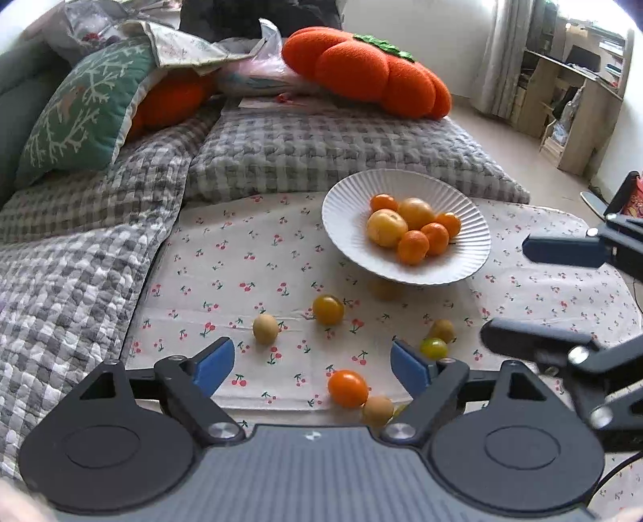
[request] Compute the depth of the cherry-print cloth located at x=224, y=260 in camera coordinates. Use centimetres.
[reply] 35.4 cm
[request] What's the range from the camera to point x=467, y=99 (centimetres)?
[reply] 190.4 cm
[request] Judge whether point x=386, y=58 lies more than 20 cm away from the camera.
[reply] yes
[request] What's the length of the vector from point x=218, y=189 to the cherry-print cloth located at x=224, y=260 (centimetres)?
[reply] 12.4 cm
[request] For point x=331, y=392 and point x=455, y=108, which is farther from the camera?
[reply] point x=455, y=108
